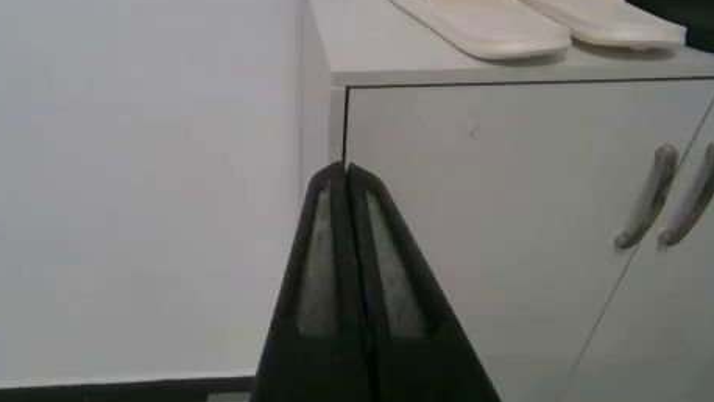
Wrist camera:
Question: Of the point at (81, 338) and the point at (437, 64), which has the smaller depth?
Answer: point at (437, 64)

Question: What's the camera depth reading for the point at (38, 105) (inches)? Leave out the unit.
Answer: 23.6

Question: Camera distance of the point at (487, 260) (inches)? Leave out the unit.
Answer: 17.9

